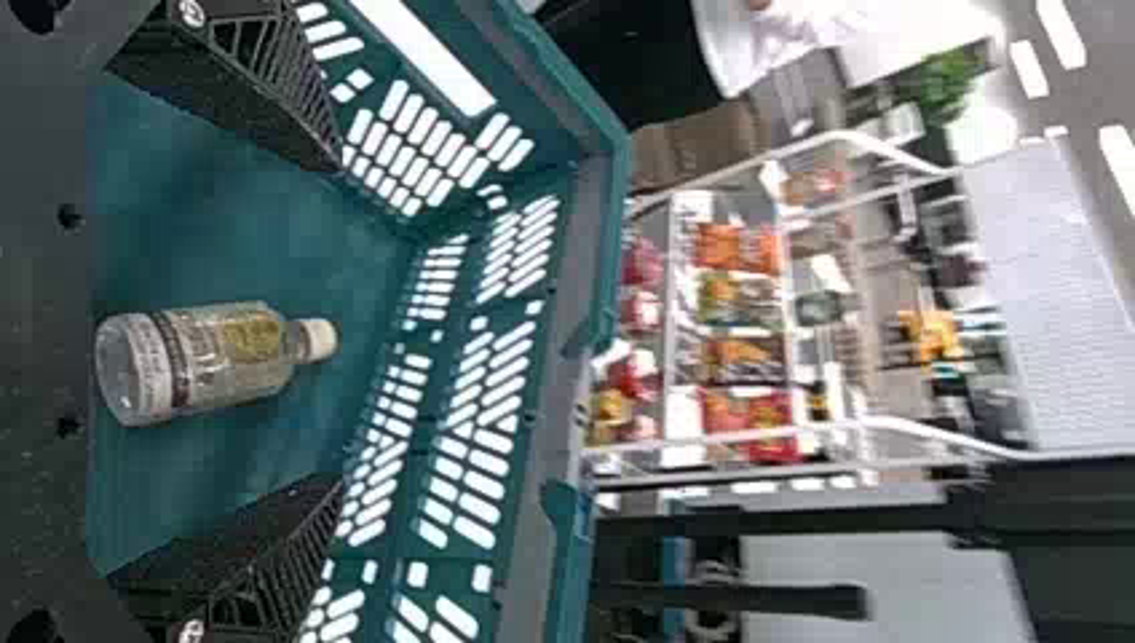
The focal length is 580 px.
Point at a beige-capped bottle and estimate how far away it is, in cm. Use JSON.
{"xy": [220, 360], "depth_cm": 33.9}
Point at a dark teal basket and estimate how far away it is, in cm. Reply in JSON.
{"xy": [606, 226], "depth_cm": 38.5}
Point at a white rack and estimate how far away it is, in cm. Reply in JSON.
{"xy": [924, 432], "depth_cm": 100.8}
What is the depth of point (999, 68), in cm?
521.0
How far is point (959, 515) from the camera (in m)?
0.99
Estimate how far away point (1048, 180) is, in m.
1.22
